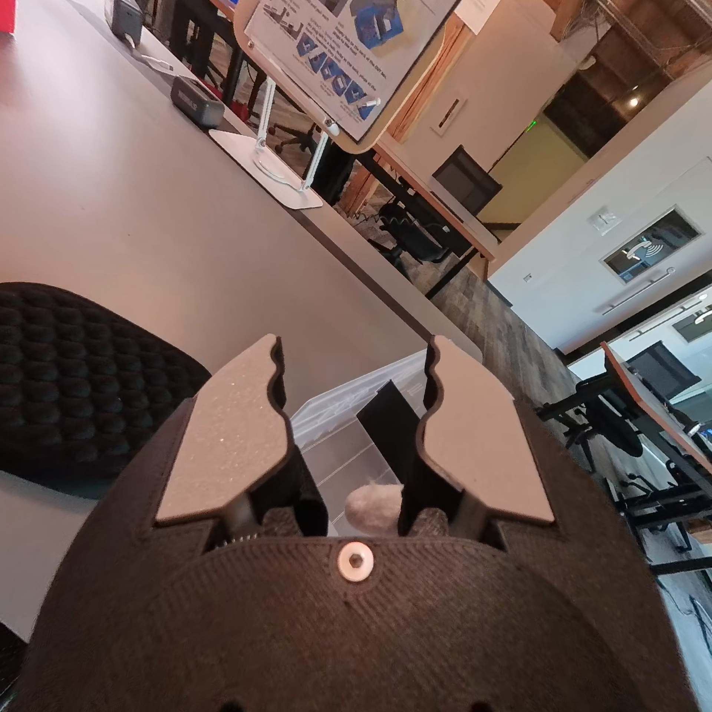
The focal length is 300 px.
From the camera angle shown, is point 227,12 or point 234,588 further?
point 227,12

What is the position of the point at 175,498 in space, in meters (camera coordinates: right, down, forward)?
(-0.038, 0.030, 0.063)

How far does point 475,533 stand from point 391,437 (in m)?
0.285

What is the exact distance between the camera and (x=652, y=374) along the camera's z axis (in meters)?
2.291

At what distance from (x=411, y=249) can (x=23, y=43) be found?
5.833 feet

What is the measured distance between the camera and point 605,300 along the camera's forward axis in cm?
403.2

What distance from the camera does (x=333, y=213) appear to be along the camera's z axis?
72.9cm

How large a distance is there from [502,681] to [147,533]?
0.062m

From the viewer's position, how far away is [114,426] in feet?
0.676

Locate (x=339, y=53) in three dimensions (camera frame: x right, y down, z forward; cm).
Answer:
(-2.8, -50.7, 50.1)

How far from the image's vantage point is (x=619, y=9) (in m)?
3.919

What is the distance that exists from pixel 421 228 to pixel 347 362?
1836 millimetres

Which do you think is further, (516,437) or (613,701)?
(516,437)

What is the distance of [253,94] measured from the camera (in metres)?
2.573

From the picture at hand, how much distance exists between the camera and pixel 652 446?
13.452ft

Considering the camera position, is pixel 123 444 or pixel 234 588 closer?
pixel 234 588

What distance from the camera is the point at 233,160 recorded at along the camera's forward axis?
58.3cm

